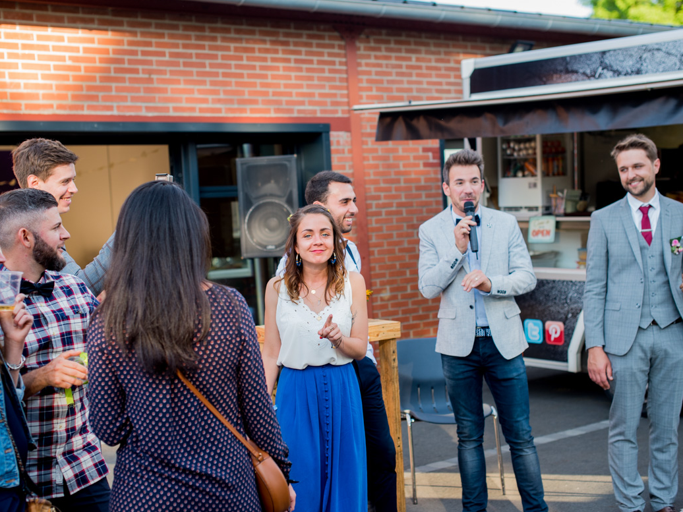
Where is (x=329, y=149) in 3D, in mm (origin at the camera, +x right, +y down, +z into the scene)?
(-123, -1126, 7423)

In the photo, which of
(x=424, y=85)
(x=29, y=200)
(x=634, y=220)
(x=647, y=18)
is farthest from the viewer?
(x=647, y=18)

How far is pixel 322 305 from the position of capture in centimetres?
324

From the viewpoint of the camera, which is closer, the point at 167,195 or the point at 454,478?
the point at 167,195

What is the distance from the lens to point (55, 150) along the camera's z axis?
10.6ft

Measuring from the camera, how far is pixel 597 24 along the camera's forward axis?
339 inches

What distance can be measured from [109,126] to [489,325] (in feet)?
13.5

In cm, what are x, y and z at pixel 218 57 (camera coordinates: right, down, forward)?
(-119, -192, 676)

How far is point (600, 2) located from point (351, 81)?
873 inches

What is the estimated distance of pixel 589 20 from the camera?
333 inches

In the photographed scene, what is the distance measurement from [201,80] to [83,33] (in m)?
1.11

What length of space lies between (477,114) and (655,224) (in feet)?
8.89

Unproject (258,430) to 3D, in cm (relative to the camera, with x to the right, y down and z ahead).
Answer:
(-25, 52, 210)

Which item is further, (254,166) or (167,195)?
(254,166)

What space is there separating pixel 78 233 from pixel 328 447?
362 inches

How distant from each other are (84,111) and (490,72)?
383 cm

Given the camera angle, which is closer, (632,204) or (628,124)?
(632,204)

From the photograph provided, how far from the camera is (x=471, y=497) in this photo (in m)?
3.80

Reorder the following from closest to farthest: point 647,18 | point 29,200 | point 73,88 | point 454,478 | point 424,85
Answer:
point 29,200, point 454,478, point 73,88, point 424,85, point 647,18

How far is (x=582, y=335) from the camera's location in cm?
617

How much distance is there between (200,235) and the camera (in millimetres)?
1996

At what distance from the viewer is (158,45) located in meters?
6.46

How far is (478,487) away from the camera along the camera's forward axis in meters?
3.79
